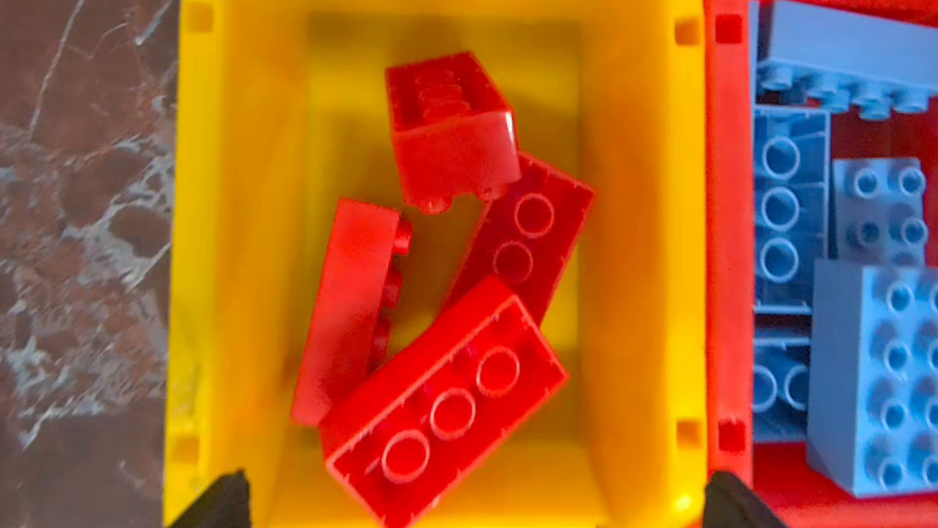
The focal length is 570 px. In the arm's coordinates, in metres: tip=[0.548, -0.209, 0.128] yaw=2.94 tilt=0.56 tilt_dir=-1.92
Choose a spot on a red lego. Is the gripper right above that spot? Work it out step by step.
Red lego: pixel (436, 409)
Going straight down, the gripper lands at: (455, 398)
Error right in the image ~ -0.005 m
Error up in the image ~ -0.003 m
Image right, in the arm's axes = (cos(yaw), sin(yaw)) = (cos(2.94), sin(2.94)) = (-0.980, 0.200)
Image up, in the arm's axes = (-sin(yaw), cos(yaw)) = (-0.200, -0.980)
Move = error right * image right + error up * image up = -0.005 * (-0.980, 0.200) + (-0.003) * (-0.200, -0.980) = (0.005, 0.002) m
Goal = tip + move = (0.548, -0.209) + (0.005, 0.002) = (0.553, -0.207) m
Length of the move = sqrt(0.005**2 + 0.002**2) = 0.005 m
Lined up (within 0.02 m)? 0.005 < 0.02, so yes
